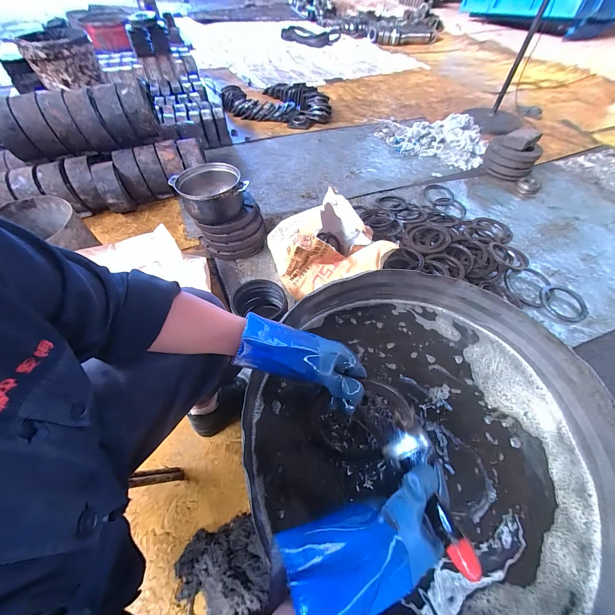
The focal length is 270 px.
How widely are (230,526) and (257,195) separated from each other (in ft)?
4.06

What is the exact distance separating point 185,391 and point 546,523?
1.886 feet

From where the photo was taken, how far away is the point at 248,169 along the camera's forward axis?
1.41m

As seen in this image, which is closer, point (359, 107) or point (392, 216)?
point (392, 216)

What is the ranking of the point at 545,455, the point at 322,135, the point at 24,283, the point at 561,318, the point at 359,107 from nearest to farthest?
the point at 24,283, the point at 545,455, the point at 561,318, the point at 322,135, the point at 359,107

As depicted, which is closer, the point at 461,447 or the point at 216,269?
the point at 461,447

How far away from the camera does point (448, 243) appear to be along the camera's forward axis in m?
0.92

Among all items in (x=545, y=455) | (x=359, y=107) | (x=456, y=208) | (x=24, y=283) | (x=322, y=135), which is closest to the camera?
(x=24, y=283)

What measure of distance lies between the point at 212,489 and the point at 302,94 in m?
2.20

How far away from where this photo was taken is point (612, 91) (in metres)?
1.69

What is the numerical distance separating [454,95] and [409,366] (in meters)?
2.00

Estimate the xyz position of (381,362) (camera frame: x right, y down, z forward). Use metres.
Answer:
(0.145, 0.107, 0.522)

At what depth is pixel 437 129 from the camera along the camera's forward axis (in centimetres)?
135.4

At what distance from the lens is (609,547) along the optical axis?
0.37 meters

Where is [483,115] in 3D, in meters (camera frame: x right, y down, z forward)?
(0.963, -1.051, 1.454)

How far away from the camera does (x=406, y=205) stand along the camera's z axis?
109.3cm

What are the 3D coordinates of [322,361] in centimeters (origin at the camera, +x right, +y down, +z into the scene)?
(2.0, 7.4, 36.1)

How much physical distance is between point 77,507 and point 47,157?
4.680 ft

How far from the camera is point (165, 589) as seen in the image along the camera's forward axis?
1.832 ft

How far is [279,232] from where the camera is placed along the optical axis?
0.95 meters

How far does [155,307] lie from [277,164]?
4.416 feet

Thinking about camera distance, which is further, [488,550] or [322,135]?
[322,135]

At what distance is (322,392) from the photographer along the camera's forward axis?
41.1cm
